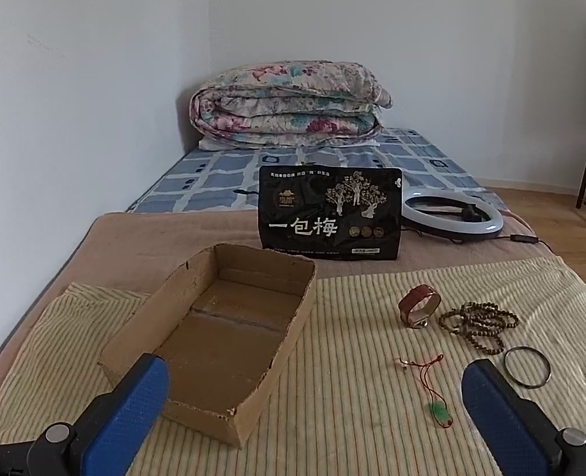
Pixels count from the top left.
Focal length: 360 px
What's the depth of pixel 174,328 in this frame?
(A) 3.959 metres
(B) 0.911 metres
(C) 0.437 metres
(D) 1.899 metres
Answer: (C)
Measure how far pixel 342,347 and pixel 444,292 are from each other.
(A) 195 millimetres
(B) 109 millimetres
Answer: (A)
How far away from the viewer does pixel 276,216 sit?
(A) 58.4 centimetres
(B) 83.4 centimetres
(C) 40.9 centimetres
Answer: (A)
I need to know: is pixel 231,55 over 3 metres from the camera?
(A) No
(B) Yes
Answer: (A)
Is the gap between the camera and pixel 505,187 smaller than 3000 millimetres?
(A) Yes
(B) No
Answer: (A)
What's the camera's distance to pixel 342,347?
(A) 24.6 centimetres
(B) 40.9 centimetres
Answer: (B)
